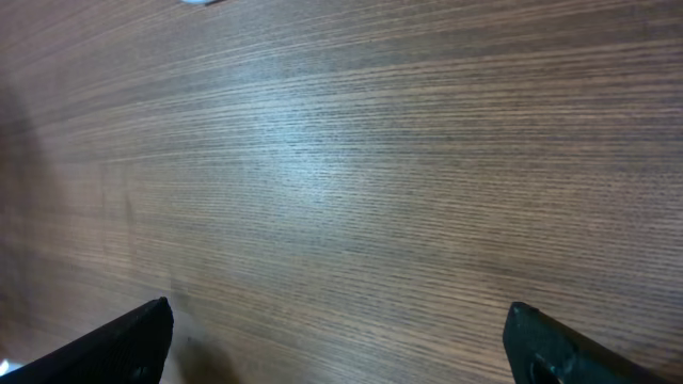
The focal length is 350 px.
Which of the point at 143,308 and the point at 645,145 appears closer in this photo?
the point at 143,308

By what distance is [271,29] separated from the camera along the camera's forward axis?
212 mm

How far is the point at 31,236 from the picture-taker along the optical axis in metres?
0.38

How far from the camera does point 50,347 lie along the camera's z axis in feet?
1.22

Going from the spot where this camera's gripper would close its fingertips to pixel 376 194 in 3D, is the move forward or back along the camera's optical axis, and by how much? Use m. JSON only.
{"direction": "forward", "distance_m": 0.092}

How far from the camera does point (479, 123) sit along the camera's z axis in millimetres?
160

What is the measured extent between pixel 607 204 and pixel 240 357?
23.3 cm

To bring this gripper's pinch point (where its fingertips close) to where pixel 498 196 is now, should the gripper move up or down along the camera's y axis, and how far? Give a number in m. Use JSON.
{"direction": "up", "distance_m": 0.032}

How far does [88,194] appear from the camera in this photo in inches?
12.58

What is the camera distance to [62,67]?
33.0cm

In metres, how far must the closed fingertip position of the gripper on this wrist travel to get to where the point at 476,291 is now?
0.10

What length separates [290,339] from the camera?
0.719ft

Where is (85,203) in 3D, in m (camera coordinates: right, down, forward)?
(-0.237, 0.012, 0.322)

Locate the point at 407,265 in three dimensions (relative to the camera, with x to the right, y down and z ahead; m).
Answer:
(0.036, 0.039, 0.181)

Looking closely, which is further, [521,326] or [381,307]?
[381,307]

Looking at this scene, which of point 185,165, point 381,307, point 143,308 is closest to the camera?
point 143,308

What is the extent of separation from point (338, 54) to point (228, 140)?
0.310 feet

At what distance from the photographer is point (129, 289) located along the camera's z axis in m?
0.30

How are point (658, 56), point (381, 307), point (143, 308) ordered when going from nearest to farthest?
point (143, 308), point (658, 56), point (381, 307)

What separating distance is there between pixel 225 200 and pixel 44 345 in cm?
32.8

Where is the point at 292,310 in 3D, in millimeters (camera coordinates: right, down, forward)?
(-28, 75, 217)

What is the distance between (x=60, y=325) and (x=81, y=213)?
0.13 m

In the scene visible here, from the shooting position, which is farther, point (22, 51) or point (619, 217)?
point (22, 51)

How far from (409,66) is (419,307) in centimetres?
12.3

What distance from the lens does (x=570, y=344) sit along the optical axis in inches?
2.71

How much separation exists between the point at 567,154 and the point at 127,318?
0.543 ft

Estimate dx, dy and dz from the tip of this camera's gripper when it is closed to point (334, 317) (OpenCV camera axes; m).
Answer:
(-0.002, 0.040, 0.109)
